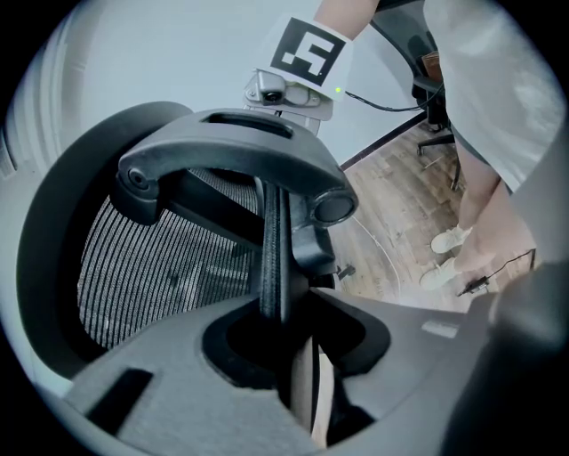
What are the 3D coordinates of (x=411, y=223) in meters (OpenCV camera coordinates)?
(0.799, -0.022, 0.683)

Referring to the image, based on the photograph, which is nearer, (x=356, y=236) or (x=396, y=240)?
(x=396, y=240)

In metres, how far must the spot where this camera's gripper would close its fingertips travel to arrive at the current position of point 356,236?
0.970

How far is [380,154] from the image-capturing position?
3.239 ft

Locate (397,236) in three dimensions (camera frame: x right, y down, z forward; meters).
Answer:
(0.716, 0.064, 0.723)

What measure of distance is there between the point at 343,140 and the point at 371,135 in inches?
10.48

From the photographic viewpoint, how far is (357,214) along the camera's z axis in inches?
38.92

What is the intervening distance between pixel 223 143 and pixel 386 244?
99.6cm

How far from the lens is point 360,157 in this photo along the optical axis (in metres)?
1.107

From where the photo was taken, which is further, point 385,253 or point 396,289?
point 385,253

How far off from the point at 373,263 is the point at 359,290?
0.674 ft

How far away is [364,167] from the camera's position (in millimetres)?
1071

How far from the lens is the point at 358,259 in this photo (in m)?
0.862

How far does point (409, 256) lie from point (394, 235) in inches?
6.65

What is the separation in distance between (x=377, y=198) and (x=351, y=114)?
695 mm

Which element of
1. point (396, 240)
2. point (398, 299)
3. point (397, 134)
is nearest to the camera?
point (398, 299)

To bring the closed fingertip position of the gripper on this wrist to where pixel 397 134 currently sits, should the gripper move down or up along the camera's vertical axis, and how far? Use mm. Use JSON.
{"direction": "up", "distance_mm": 912}

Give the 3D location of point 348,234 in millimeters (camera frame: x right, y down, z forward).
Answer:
(478, 63, 982)

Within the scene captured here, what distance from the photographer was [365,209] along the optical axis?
0.952 meters

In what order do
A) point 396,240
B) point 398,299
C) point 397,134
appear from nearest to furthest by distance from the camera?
point 398,299 < point 396,240 < point 397,134

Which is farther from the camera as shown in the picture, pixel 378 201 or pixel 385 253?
pixel 378 201

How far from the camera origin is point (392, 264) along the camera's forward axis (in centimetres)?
69.1

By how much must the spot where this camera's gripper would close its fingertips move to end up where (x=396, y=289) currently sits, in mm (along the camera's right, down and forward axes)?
(637, 323, 512)

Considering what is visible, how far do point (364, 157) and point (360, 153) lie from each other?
0.067m

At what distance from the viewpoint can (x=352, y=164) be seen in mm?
1174

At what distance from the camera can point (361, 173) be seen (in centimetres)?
108.4
